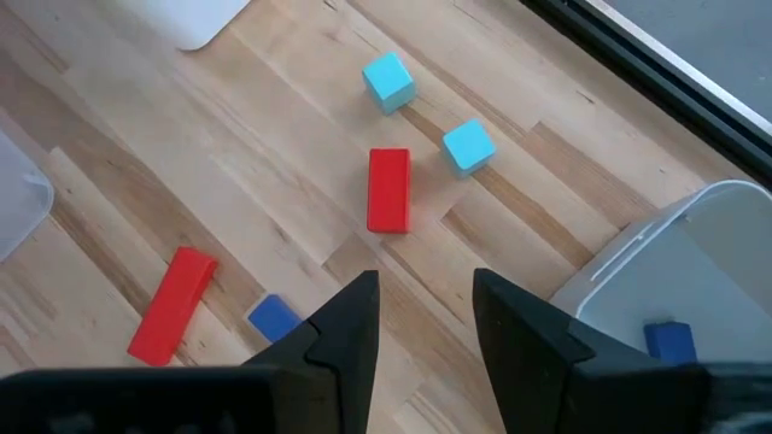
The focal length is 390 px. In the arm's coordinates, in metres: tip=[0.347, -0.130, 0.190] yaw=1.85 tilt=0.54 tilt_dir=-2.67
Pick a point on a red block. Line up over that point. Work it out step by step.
Red block: at (386, 188)
Going straight down, the gripper lands at: (437, 285)
Error right in the picture: about -0.035 m
Error up in the picture: about 0.069 m
Picture right, in the arm's axes = (cos(yaw), sin(yaw)) = (cos(1.85), sin(1.85)) = (-0.276, 0.961)
Picture up, in the arm's axes = (-sin(yaw), cos(yaw)) = (-0.961, -0.276)
Move = error right * picture right + error up * picture up = -0.035 * (-0.276, 0.961) + 0.069 * (-0.961, -0.276) = (-0.057, -0.053) m
New position = tip + move = (0.347, -0.130) + (-0.057, -0.053) = (0.290, -0.183) m
Distance to move = sqrt((-0.057)^2 + (-0.053)^2) = 0.078 m
Lined up before the move (within 0.02 m)? 0.078 >= 0.02, so no
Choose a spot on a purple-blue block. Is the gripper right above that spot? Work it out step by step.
Purple-blue block: at (666, 340)
Going straight down, the gripper lands at: (437, 285)
Error right in the picture: about 0.161 m
Error up in the picture: about -0.039 m
Picture right, in the arm's axes = (cos(yaw), sin(yaw)) = (cos(1.85), sin(1.85)) = (-0.276, 0.961)
Picture up, in the arm's axes = (-sin(yaw), cos(yaw)) = (-0.961, -0.276)
Move = error right * picture right + error up * picture up = 0.161 * (-0.276, 0.961) + (-0.039) * (-0.961, -0.276) = (-0.007, 0.165) m
New position = tip + move = (0.347, -0.130) + (-0.007, 0.165) = (0.340, 0.035) m
Distance to move = sqrt((-0.007)^2 + 0.165^2) = 0.165 m
Lined up (within 0.02 m)? 0.165 >= 0.02, so no
